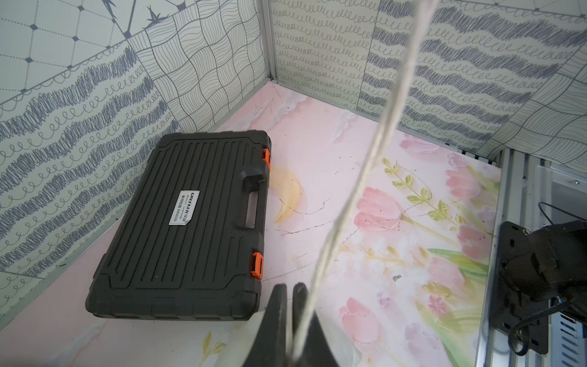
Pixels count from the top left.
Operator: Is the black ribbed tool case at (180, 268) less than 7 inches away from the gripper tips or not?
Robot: no
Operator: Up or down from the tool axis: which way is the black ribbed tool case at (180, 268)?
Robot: down
